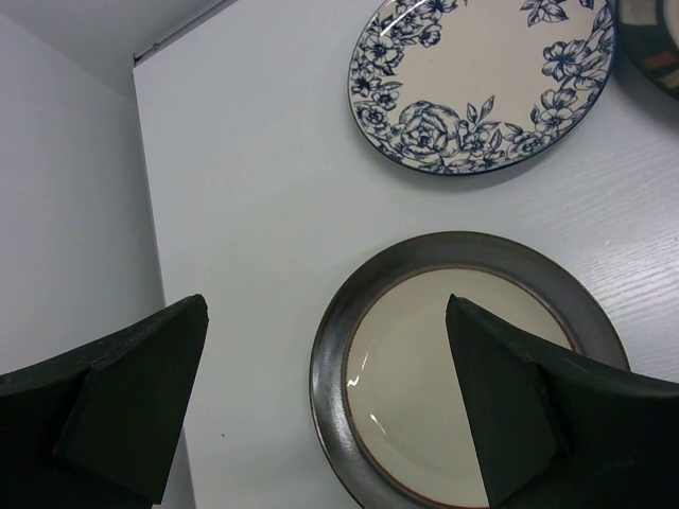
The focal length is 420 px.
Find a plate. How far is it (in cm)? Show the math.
Location: (465, 87)
Edges: (348, 87), (603, 87)
Size in the image = 603 - 348 = 255 px
Physical size ≈ 21.3 cm
Depth = focal length · physical size / size in the image = 420 · 21.3 / 255 = 35.1 cm
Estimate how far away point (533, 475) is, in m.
0.084
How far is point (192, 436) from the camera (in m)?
0.392
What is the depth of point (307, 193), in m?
0.407
